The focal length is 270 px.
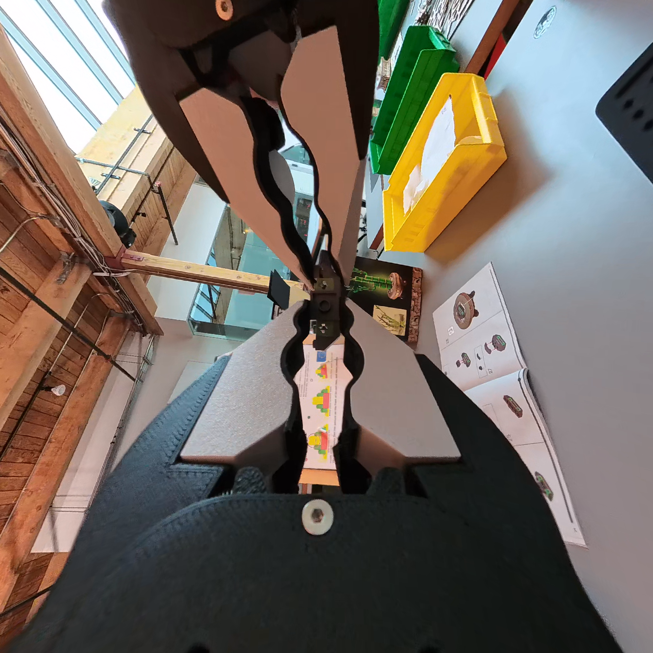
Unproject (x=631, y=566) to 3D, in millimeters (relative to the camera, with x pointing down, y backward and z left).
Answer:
(217, -248, -276)

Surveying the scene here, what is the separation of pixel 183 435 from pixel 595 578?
427 mm

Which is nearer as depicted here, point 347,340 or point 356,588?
point 356,588

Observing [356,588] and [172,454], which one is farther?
[172,454]

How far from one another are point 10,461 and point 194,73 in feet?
14.606

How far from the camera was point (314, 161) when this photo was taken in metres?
0.116

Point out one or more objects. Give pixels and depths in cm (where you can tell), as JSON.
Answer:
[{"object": "yellow bin", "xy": [445, 159]}, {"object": "small dark brown lego assembly", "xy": [324, 304], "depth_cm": 14.7}, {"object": "open instruction booklet", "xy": [495, 371], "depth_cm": 42.6}]

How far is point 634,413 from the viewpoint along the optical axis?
262 millimetres

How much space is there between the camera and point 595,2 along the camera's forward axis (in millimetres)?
360

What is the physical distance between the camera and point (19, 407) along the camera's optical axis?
283.2 cm

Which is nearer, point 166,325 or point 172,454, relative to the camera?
point 172,454

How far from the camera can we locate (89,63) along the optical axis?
4.193 metres

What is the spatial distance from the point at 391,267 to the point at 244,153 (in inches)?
23.59

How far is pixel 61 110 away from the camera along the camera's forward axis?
3.725 meters

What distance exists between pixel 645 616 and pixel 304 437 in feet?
1.583

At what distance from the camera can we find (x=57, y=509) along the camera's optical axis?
347.3 cm

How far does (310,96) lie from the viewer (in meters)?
0.103

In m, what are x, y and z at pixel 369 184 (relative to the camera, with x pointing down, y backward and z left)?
(-0.647, -1.245, -0.195)
